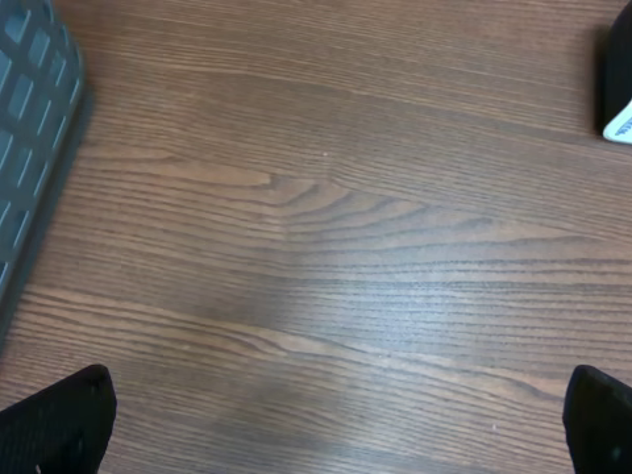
(1) Depth of the surface at [431, 92] from the viewer? Roughly is fine.
Solution: 15 inches
(2) Of the surface at [33, 87] and the surface at [620, 362], which lies nearer to the camera?
Solution: the surface at [33, 87]
(3) Camera distance of the surface at [365, 254]? Roughly is fine.
Solution: 13 inches
(4) Given 11 inches, is the surface at [98, 70] nearer the camera than that? (Y/N)
Solution: N
(5) How far away from the viewer does the surface at [579, 378] sit? Roughly is fine.
Solution: 3 inches
(6) i need the depth for the surface at [382, 420]
Roughly is fine.
Solution: 12 inches
(7) Estimate, in the real 3D scene, the distance from the surface at [33, 87] to the surface at [365, 254]. Roughly is fine.
Solution: 10 inches
